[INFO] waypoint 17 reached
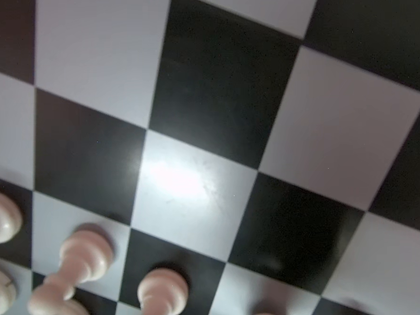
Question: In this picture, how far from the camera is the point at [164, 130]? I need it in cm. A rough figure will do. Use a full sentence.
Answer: As far as I can tell, the point at [164, 130] is 9 centimeters from the camera.

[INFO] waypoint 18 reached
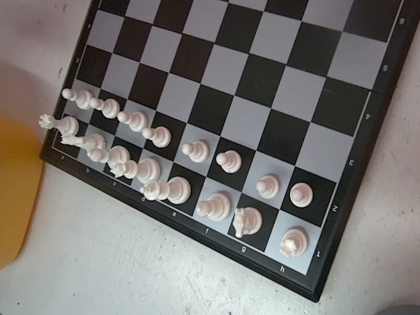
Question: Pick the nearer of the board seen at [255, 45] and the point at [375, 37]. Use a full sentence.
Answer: Between the point at [375, 37] and the board seen at [255, 45], the nearer to the camera turns out to be the point at [375, 37].

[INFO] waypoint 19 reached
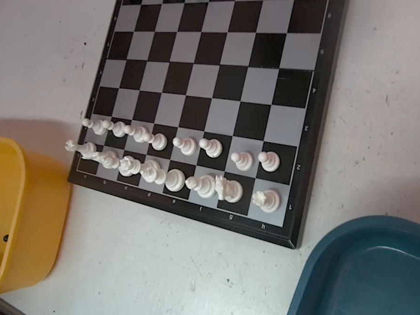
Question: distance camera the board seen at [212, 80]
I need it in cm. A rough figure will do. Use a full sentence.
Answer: The distance between the lens and the board seen at [212, 80] is 32 centimeters.

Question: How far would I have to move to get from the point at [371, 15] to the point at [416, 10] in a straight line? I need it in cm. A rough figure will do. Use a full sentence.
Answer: The 3D distance between the point at [371, 15] and the point at [416, 10] comes to 4 centimeters.

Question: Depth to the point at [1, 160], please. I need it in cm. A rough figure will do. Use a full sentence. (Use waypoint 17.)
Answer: The distance between the lens and the point at [1, 160] is 11 centimeters.

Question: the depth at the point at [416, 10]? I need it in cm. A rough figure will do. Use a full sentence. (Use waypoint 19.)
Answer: Looking through the camera, the point at [416, 10] is about 25 centimeters away.

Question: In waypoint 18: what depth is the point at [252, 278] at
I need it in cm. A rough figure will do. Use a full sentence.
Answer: Seen from the camera, the point at [252, 278] lies at a depth of 25 centimeters.

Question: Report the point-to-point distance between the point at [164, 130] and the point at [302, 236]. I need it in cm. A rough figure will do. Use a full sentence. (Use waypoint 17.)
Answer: The point at [302, 236] lies at a distance from the point at [164, 130] of about 5 centimeters.

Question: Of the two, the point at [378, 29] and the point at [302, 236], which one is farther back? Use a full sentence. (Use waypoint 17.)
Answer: Looking at the point at [378, 29] and the point at [302, 236], the one further back is the point at [302, 236].

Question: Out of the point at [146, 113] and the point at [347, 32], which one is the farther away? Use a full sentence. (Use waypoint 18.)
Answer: Seen from the camera, of the point at [146, 113] and the point at [347, 32] the further one is the point at [146, 113].

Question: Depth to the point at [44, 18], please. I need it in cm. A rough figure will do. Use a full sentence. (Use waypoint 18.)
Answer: The camera depth at the point at [44, 18] is 37 centimeters.

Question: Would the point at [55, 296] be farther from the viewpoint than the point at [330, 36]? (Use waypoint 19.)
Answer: Yep

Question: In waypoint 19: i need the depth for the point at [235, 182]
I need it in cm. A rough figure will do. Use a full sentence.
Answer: Relative to the camera, the point at [235, 182] sits at a depth of 28 centimeters.

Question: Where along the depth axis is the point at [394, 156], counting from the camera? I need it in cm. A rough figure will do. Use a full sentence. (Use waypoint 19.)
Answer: The camera depth at the point at [394, 156] is 23 centimeters.

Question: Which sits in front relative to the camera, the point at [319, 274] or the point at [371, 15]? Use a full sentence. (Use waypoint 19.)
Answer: Between the point at [319, 274] and the point at [371, 15], the lens is nearest to the point at [319, 274].

